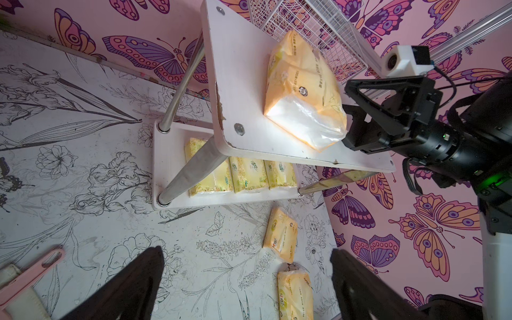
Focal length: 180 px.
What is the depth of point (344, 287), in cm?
8.7
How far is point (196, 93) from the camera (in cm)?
61.3
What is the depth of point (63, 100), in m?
0.382
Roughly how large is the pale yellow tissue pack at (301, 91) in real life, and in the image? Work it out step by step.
Actual size ~ 12.0 cm
Opposite edges: (268, 62), (346, 132)
Size in pixels = sqrt((346 - 268)**2 + (132 - 62)**2) = 105 px
